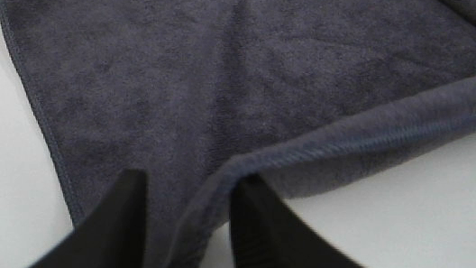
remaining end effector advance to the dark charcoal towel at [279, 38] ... 17.6 cm.
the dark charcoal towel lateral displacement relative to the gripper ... Right 6.3 cm.
